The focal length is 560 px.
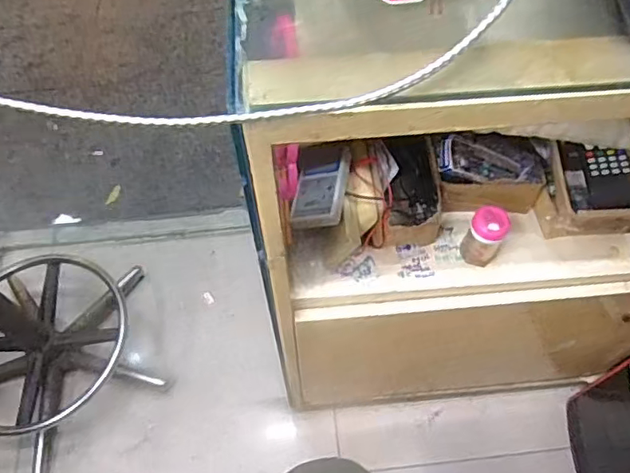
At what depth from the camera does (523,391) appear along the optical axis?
1.181 metres

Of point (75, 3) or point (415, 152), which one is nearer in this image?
point (415, 152)

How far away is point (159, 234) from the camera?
1.404m

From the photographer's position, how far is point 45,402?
3.679ft

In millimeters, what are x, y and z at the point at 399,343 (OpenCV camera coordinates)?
(174, 220, 1170)

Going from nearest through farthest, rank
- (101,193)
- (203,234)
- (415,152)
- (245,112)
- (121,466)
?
(245,112)
(415,152)
(121,466)
(203,234)
(101,193)

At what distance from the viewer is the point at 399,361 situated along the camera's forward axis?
3.850 ft

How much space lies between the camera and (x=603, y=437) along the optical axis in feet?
3.355

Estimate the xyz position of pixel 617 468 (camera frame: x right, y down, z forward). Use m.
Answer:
(0.531, 0.407, 0.993)

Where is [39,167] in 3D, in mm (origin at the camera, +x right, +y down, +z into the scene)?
(-795, -199, 1641)

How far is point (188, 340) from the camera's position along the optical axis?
1.237 m

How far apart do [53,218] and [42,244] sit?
0.127 m

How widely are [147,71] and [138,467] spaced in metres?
1.265

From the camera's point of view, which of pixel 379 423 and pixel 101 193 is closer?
pixel 379 423

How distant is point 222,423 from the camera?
115.4cm

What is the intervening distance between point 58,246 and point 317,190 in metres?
0.930

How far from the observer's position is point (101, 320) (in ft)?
3.960

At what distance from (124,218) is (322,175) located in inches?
36.47

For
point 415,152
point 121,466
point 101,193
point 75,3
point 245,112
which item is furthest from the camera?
point 75,3

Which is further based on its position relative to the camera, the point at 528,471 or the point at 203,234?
the point at 203,234

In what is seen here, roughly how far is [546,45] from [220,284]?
39.47 inches

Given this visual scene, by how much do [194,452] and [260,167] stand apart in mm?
869

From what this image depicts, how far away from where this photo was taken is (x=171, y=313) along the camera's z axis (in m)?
1.274
